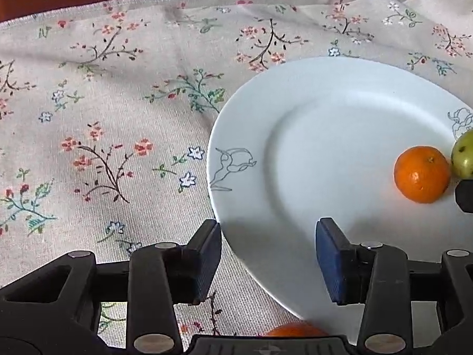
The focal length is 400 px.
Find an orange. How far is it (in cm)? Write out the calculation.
Location: (421, 170)
Edges: (422, 146), (422, 203)
Span in the image = 203 - 146 = 57 px
True span ≈ 3.1 cm
Distance from the camera = focal length × true span / span in the image = 400 × 3.1 / 57 = 21.8 cm
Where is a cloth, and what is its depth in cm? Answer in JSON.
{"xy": [3, 148], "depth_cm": 19.5}
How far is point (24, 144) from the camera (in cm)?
20.0
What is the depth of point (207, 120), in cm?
23.4
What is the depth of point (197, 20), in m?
0.30
